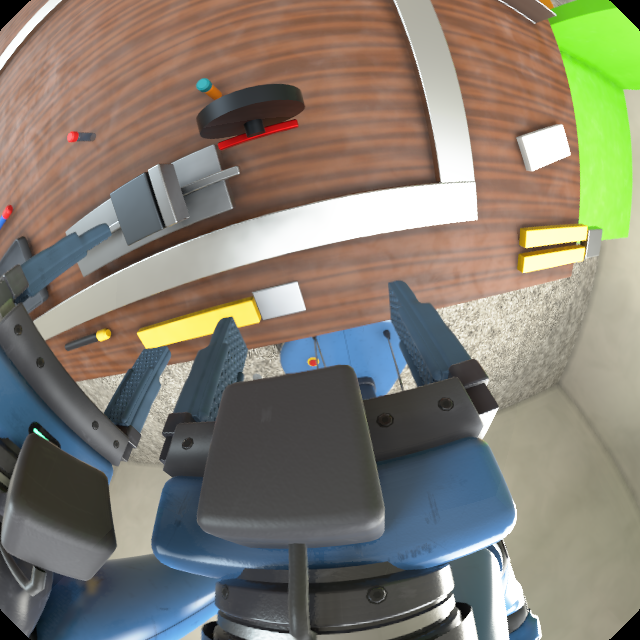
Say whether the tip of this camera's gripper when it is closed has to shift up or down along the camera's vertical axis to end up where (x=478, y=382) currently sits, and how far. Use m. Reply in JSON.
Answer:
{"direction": "down", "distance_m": 0.023}

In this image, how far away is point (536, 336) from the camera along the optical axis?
4.654 ft

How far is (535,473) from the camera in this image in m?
1.235

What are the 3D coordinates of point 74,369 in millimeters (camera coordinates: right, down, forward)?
(-535, 108, 379)

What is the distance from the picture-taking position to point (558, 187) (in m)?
0.243

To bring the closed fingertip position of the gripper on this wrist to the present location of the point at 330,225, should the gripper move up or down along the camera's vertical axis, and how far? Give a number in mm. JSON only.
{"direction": "up", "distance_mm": 101}

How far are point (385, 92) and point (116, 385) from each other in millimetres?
2141

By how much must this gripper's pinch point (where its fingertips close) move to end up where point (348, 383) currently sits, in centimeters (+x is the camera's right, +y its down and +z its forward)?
(1.0, 1.4, -10.7)

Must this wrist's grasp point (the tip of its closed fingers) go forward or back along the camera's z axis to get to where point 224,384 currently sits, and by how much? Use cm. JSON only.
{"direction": "back", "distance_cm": 3.7}

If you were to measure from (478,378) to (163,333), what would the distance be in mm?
376

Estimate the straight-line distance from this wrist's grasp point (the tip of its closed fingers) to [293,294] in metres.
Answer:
0.167

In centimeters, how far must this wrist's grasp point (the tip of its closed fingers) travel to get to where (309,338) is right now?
82.7

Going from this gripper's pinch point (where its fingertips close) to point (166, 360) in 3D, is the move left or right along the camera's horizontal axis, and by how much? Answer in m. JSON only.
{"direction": "left", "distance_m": 0.115}

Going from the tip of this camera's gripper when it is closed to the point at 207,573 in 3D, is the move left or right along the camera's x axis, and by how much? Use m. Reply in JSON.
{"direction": "left", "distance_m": 0.023}

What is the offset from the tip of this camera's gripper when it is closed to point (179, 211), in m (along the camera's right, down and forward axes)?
(-0.125, -0.099, 0.043)

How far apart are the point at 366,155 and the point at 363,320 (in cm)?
21.0

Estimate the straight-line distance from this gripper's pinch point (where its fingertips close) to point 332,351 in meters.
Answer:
0.871

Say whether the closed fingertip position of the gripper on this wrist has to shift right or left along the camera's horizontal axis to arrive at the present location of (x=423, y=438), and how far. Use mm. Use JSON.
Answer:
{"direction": "right", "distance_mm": 30}

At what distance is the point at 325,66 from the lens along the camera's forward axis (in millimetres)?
183

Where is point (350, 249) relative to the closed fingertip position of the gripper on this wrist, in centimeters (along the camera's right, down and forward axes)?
(4.0, -8.2, 13.9)
